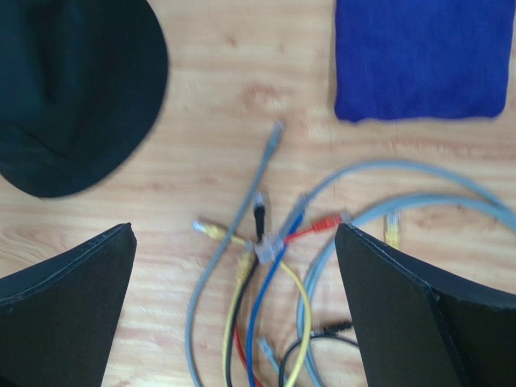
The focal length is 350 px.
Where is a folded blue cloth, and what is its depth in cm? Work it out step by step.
Pixel: (425, 57)
Opposite edges: (335, 61), (509, 61)
Apparent span = 509 - 335 = 174 px
Physical span ≈ 17.2 cm
Depth = focal length · physical span / apparent span = 350 · 17.2 / 174 = 34.6 cm
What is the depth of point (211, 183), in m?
0.402
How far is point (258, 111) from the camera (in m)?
0.396
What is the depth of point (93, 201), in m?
0.418
